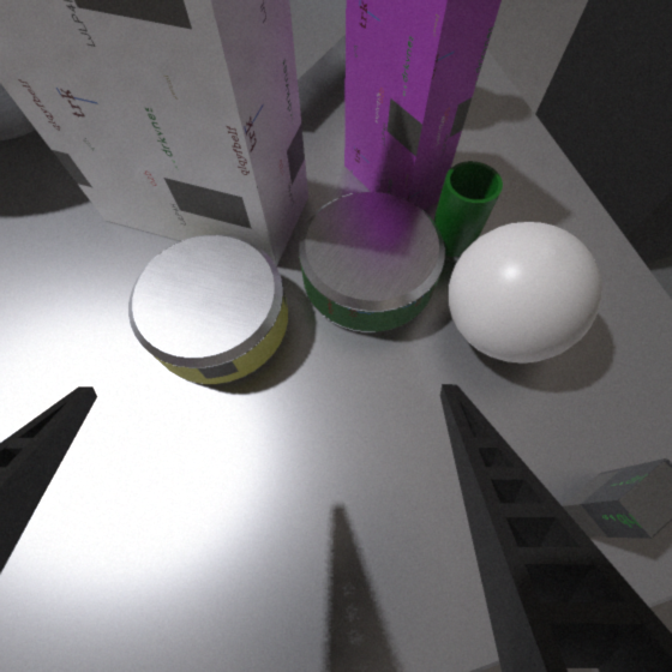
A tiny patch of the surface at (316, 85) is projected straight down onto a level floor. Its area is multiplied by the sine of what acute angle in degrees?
0
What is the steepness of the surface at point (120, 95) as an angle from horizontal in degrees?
90
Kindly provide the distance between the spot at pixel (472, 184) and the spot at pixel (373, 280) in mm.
93
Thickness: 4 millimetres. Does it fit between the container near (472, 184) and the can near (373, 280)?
Yes
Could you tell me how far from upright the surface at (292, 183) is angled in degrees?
0
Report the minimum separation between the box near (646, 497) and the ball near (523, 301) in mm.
59
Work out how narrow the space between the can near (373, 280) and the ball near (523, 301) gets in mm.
6
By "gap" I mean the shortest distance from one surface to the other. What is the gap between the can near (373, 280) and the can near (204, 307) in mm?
13
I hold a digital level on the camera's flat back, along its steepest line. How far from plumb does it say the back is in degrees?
65
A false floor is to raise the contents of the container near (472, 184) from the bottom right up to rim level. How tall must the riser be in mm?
48
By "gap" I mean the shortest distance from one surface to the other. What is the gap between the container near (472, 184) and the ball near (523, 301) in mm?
16
